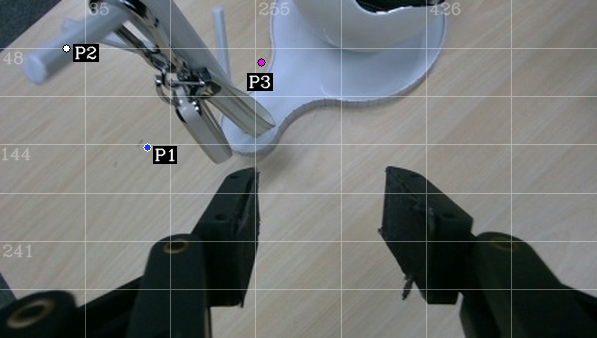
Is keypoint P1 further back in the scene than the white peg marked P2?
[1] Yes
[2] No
[1] Yes

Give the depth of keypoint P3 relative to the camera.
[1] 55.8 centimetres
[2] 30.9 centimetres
[2] 30.9 centimetres

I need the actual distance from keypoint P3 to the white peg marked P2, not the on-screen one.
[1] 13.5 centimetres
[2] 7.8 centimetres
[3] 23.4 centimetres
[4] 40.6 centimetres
[3] 23.4 centimetres

